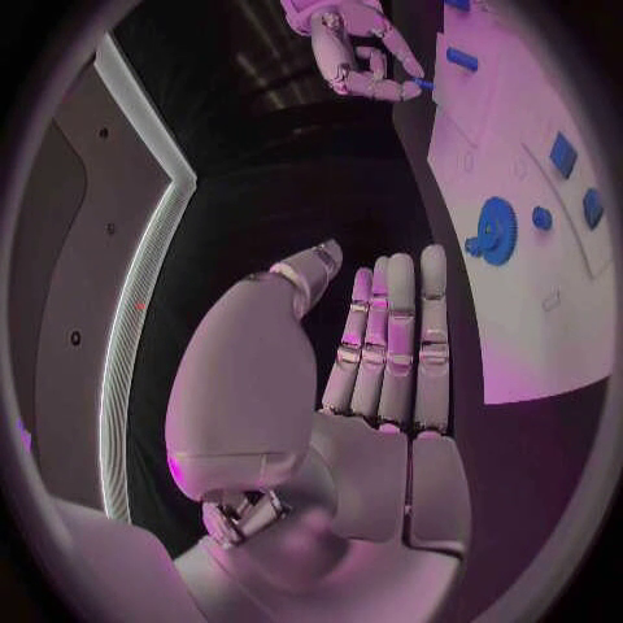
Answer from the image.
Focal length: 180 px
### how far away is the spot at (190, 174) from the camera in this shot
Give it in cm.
About 108.2 cm from the camera.

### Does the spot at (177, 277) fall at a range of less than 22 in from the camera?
Nope.

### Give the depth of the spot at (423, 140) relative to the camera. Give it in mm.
I'd say 294 mm.

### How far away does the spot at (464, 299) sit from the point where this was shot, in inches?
About 8.7 in from the camera.

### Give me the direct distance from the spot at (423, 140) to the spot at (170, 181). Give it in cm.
The distance is about 159.6 cm.

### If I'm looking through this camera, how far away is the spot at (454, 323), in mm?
250 mm or so.

